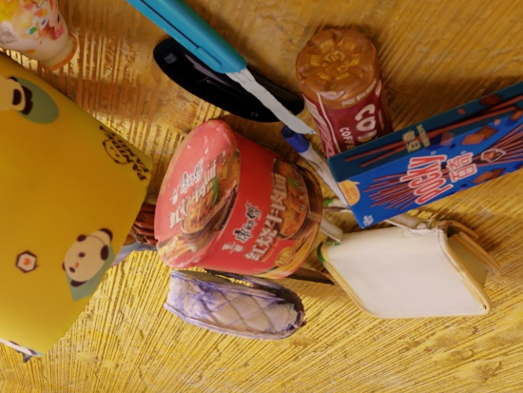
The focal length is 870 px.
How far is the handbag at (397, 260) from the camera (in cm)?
90.5
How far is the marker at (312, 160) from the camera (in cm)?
80.7
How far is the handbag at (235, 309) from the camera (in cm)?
109.1
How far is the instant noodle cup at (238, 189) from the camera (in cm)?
79.5
